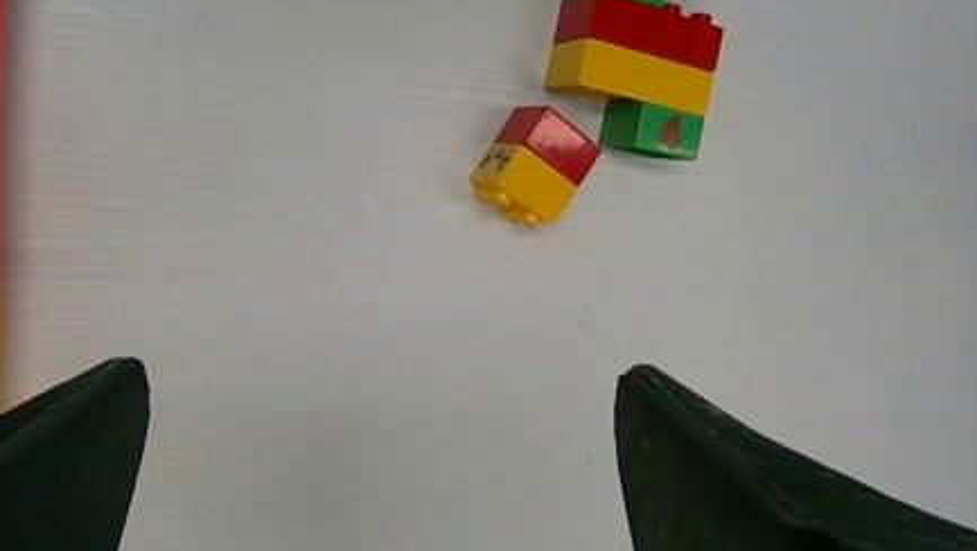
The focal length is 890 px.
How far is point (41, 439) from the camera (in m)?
0.108
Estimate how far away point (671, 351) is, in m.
0.424
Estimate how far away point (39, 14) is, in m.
0.321
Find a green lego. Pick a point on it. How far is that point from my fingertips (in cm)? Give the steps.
Where the fingertips would meet: at (373, 380), depth ≈ 14.9 cm
Green lego: at (632, 129), depth ≈ 37.1 cm
Forward = object depth - fingertip depth = 37.1 - 14.9 = 22.2 cm
Right of the fingertips ≈ 10.1 cm
Down from the fingertips ≈ -8.0 cm
Straight-line distance = √(forward² + right² + down²) = √(22.2² + 10.1² + (-8.0)²) = 25.7 cm
